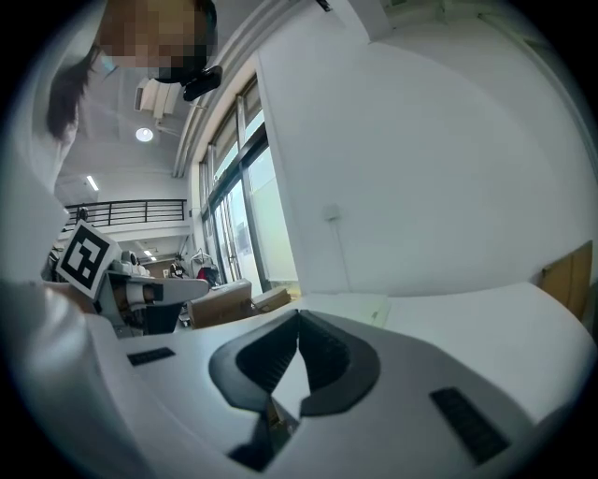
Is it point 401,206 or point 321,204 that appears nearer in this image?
point 401,206

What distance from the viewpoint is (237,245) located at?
2395 mm

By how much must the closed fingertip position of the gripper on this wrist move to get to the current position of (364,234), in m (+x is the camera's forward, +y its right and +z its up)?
(0.606, 0.352, 0.082)

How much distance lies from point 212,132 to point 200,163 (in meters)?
1.54

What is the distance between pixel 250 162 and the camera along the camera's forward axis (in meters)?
1.97

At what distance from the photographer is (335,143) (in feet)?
2.47

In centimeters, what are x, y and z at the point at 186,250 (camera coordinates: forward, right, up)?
(446.5, -432.8, -40.0)

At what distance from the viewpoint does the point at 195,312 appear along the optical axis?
67.7cm

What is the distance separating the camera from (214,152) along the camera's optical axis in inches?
135.57

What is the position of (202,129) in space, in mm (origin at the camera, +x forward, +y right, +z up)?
(2932, -2833, 3179)

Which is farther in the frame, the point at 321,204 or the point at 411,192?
the point at 321,204

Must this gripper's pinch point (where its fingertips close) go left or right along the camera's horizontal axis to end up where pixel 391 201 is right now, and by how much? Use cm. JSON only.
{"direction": "right", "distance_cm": 45.0}

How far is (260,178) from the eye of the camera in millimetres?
1859

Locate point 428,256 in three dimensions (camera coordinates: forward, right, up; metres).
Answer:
(0.510, 0.586, -0.078)

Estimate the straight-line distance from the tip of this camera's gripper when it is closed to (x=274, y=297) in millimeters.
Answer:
965

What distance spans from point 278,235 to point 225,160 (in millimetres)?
2559

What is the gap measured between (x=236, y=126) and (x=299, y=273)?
2882mm

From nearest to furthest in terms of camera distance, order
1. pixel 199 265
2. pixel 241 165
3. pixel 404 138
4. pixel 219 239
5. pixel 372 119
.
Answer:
pixel 404 138 < pixel 372 119 < pixel 241 165 < pixel 199 265 < pixel 219 239

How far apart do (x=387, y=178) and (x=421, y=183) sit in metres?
0.17

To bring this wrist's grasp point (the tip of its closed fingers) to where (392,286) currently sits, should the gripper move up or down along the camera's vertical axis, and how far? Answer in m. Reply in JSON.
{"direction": "down", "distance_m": 0.189}

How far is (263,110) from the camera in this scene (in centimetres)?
115.5

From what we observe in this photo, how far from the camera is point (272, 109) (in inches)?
43.00

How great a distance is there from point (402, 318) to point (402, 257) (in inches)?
11.98

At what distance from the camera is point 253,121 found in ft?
6.45

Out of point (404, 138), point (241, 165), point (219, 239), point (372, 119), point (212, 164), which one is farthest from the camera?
point (212, 164)

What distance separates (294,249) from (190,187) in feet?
16.81

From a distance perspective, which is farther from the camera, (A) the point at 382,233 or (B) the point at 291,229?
(B) the point at 291,229
